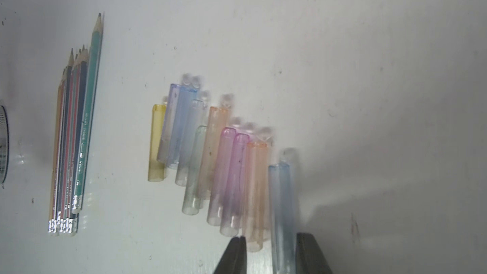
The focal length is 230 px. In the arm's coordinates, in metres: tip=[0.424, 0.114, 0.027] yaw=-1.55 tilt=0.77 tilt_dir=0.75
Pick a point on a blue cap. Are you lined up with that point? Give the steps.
Blue cap: pixel (282, 216)
Spot straight below the gripper: (274, 239)
Offset right in the picture ≈ 0.005 m
Offset up in the picture ≈ 0.011 m
Picture right, in the arm's axes = (cos(yaw), sin(yaw)) = (cos(-1.55), sin(-1.55)) = (0.021, -1.000)
Picture up, in the arm's axes = (-sin(yaw), cos(yaw)) = (1.000, 0.021)
Move = offset right × picture right + offset up × picture up = 0.005 × (0.021, -1.000) + 0.011 × (1.000, 0.021) = (0.011, -0.005) m
Target = tip + move = (0.424, 0.114) + (0.011, -0.005) = (0.435, 0.109) m
Length of the move = √(0.011² + (-0.005)²) = 0.012 m
Lined up (within 0.02 m)? 0.012 < 0.02, so yes
